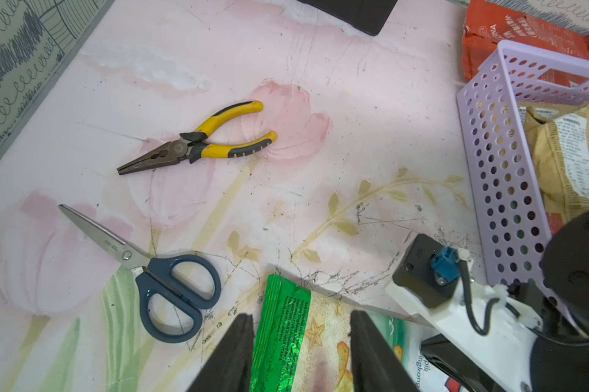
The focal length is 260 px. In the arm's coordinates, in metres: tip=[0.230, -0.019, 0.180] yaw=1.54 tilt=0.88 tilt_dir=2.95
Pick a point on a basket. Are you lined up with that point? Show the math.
Basket: at (509, 239)
Spot straight below the gripper: (272, 309)
Gap right in the picture ≈ 0.244 m
Gap up in the picture ≈ 0.061 m
Picture right, in the arm's axes = (cos(yaw), sin(yaw)) = (cos(1.54), sin(1.54)) = (0.031, 1.000)
Picture up, in the arm's axes = (-sin(yaw), cos(yaw)) = (-1.000, 0.031)
Move = gap right × picture right + gap up × picture up = 0.244 × (0.031, 1.000) + 0.061 × (-1.000, 0.031) = (-0.053, 0.246) m
Goal = tip + move = (0.230, -0.019) + (-0.053, 0.246) = (0.177, 0.227) m
Distance to move = √((-0.053)² + 0.246²) = 0.252 m
Lined up (within 0.02 m)? 0.252 ≥ 0.02, so no
